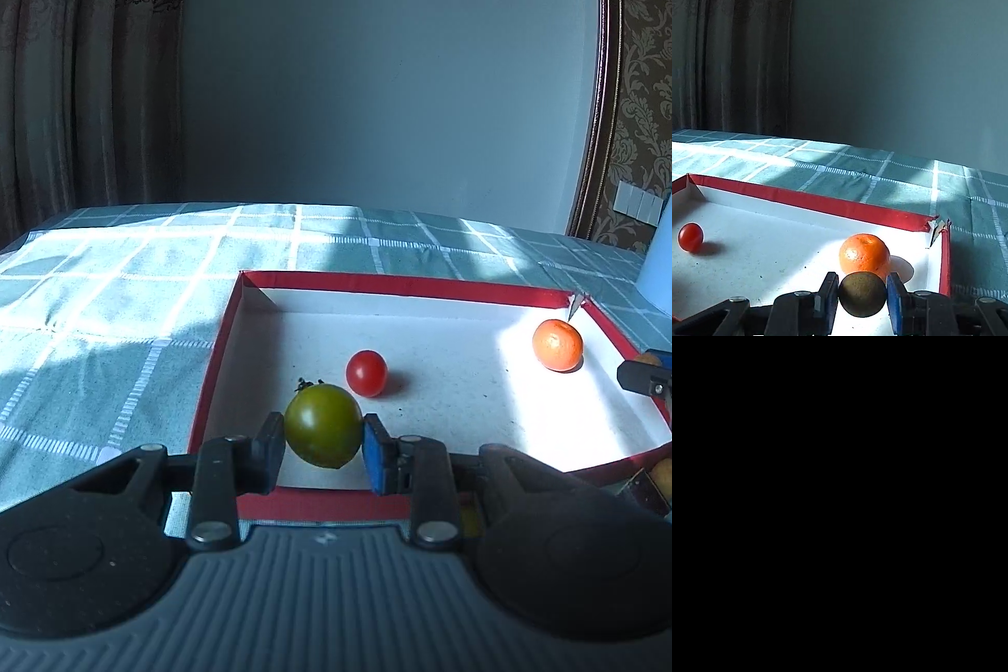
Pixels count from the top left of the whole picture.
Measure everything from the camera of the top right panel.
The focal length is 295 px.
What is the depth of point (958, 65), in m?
0.915
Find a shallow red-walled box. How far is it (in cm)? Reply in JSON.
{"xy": [802, 194], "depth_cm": 31.5}
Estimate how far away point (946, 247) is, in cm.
25.0
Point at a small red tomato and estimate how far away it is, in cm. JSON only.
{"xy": [690, 237], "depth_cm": 24.5}
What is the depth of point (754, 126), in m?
1.225
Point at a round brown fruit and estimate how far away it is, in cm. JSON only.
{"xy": [863, 295], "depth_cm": 12.5}
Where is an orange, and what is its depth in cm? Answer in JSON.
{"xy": [864, 256], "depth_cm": 23.5}
